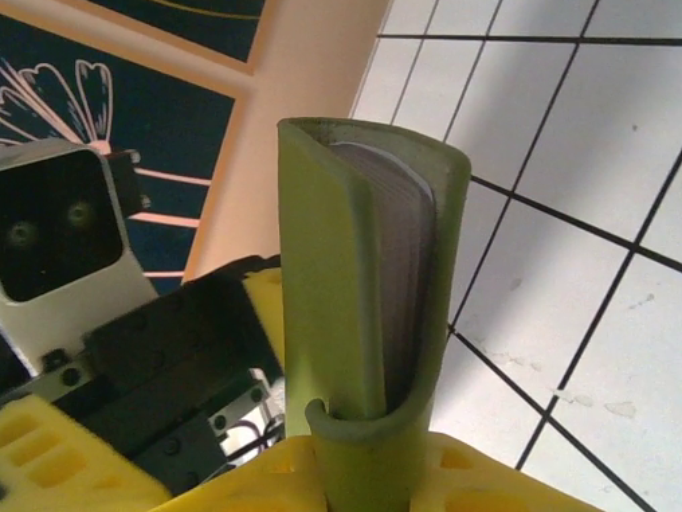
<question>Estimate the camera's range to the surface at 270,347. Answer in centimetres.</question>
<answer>Depth: 19.7 centimetres.</answer>
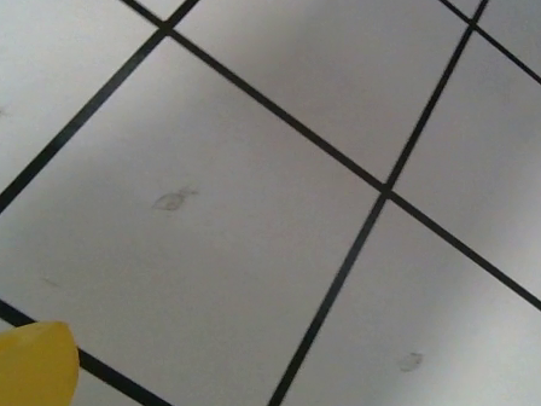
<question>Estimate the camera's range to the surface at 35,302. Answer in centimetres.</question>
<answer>Depth: 13.8 centimetres.</answer>
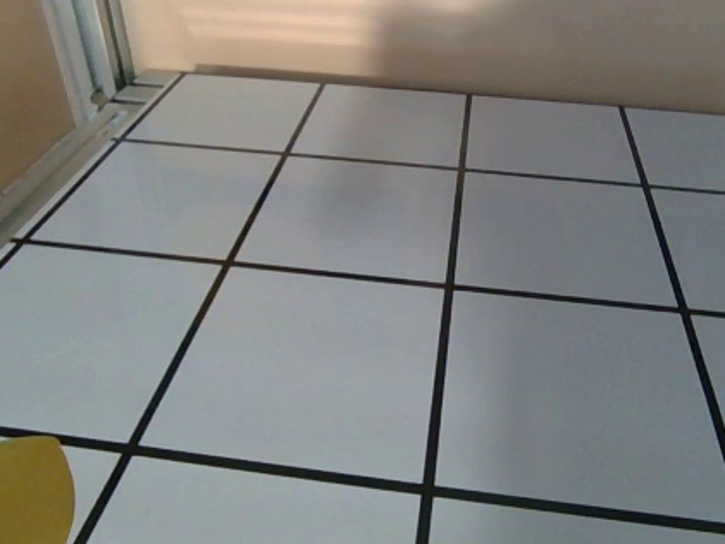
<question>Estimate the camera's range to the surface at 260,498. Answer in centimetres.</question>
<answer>Depth: 21.9 centimetres.</answer>
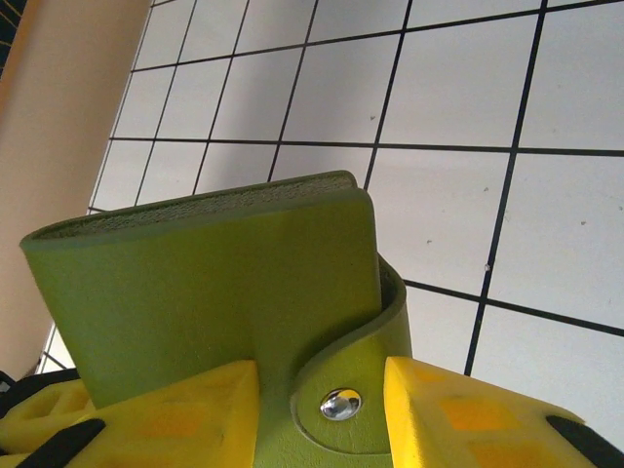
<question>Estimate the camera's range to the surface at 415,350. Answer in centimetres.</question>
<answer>Depth: 25.7 centimetres.</answer>
